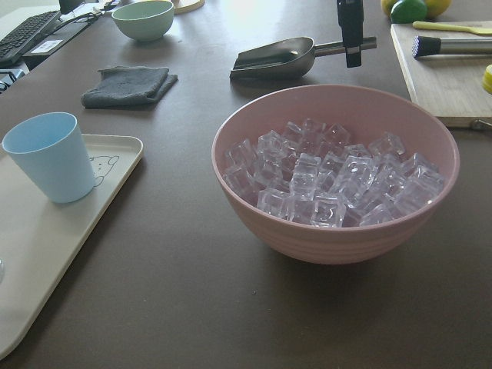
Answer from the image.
nearer the camera, the light-blue cup at (x=50, y=155) or the ice at (x=331, y=181) = the ice
the light-blue cup at (x=50, y=155) measured length = 10 cm
the light-blue cup at (x=50, y=155) → the ice at (x=331, y=181) length = 28 cm
